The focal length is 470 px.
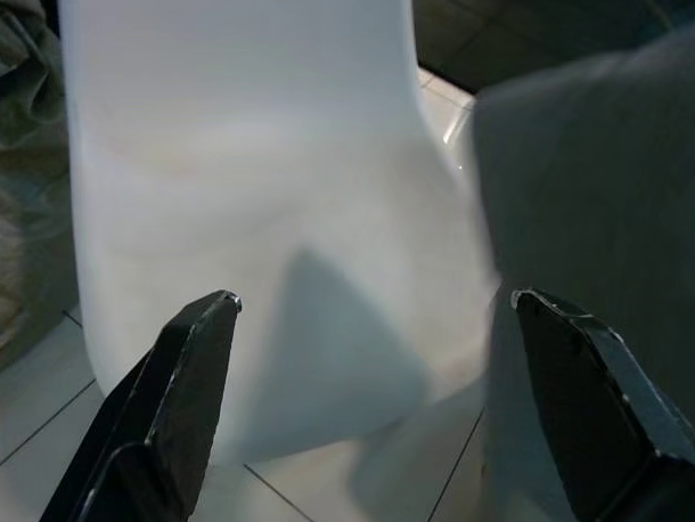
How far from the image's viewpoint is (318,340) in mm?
439

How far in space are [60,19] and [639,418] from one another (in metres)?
0.523

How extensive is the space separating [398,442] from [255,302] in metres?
0.518

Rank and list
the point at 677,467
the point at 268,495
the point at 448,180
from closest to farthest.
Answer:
the point at 677,467, the point at 448,180, the point at 268,495

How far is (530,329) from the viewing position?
106mm

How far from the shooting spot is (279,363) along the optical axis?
41.9 cm

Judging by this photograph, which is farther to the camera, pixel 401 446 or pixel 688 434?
pixel 401 446

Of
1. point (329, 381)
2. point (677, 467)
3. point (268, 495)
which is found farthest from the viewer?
point (268, 495)

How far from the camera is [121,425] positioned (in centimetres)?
6.9

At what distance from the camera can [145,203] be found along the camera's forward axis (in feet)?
1.575

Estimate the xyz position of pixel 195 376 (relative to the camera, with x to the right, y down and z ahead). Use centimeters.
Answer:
(-2.7, 2.1, 8.4)

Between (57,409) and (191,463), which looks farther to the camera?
(57,409)

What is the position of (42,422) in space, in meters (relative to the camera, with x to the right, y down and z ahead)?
(-0.523, 0.277, 0.798)

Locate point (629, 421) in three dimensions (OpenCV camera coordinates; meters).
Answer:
(0.043, 0.024, 0.071)

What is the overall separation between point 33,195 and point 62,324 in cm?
33.5

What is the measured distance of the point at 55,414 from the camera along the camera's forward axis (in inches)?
31.78

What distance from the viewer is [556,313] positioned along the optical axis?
0.094 m

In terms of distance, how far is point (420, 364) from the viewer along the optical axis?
1.456 feet

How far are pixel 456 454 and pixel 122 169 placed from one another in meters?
0.718

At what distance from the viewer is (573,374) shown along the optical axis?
0.085 metres

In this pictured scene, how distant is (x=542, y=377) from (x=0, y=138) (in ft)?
2.407

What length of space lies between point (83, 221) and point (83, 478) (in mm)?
445

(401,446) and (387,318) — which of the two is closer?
(387,318)
